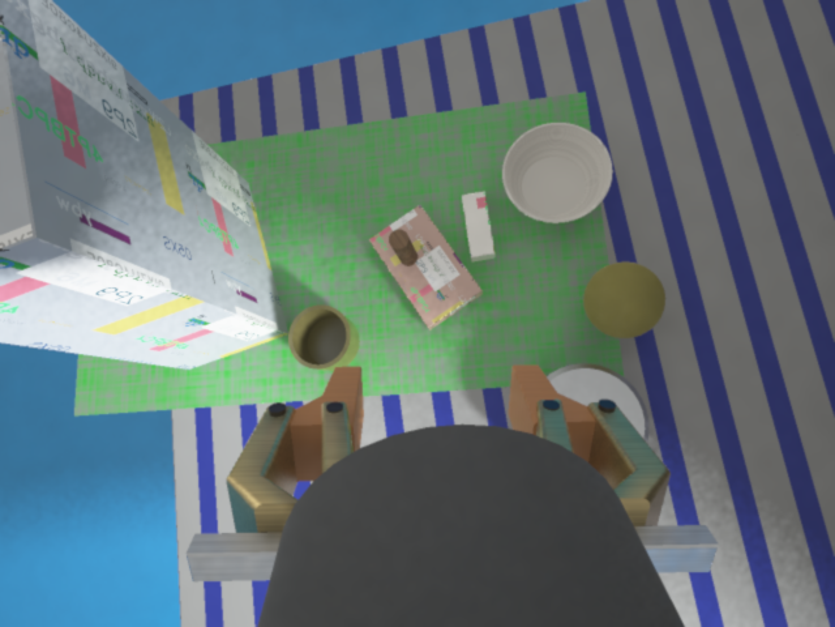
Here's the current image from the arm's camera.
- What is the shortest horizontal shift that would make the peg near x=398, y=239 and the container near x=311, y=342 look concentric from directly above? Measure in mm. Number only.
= 97
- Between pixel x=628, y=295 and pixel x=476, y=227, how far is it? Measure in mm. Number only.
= 133
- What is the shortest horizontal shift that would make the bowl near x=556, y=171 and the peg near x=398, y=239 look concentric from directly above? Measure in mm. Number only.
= 135
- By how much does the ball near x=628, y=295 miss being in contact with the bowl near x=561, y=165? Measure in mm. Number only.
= 43
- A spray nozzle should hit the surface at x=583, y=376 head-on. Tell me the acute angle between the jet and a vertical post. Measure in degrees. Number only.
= 0
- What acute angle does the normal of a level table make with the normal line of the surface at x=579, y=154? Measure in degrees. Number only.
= 55
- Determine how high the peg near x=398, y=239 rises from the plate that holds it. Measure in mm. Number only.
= 47
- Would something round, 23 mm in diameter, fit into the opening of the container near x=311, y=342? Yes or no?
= Yes.
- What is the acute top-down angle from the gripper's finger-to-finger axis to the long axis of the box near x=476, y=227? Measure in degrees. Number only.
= 83
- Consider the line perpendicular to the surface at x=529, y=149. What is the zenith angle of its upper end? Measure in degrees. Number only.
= 59
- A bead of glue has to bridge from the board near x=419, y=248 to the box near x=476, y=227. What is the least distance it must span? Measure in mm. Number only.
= 8
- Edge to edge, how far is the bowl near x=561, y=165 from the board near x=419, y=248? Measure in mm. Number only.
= 61
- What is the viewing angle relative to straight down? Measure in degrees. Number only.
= 14
